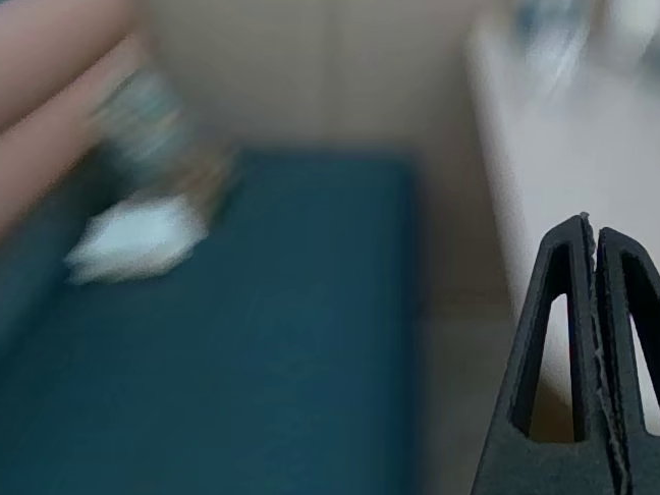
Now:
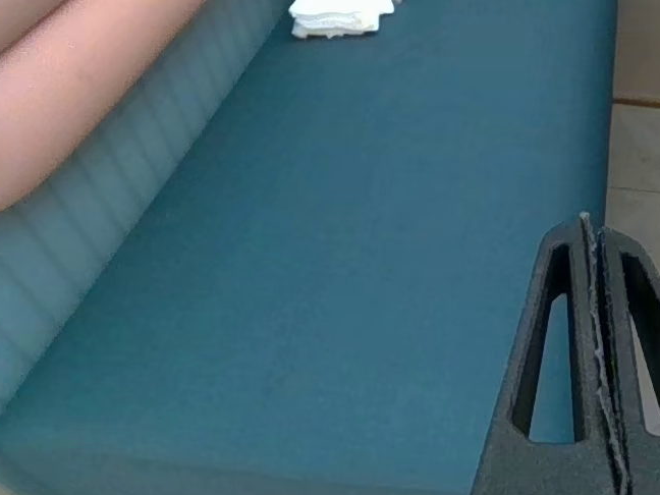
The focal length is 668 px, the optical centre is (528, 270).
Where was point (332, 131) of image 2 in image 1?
[126, 374]
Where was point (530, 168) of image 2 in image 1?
[340, 390]
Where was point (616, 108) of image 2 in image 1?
[426, 311]
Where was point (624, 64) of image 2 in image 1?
[429, 271]
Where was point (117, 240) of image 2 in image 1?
out of view
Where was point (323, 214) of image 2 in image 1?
[115, 467]
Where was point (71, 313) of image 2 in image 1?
out of view
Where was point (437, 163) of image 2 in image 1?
[244, 396]
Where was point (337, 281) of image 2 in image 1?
out of view
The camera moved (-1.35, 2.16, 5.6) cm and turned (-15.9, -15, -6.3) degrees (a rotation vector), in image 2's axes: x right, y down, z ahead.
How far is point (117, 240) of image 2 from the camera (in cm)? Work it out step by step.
Same point in image 1: out of view, so can't triangulate
Estimated depth: about 69.4 cm
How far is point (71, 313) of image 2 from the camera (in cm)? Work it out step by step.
Same point in image 1: out of view, so can't triangulate
Estimated depth: about 63.9 cm
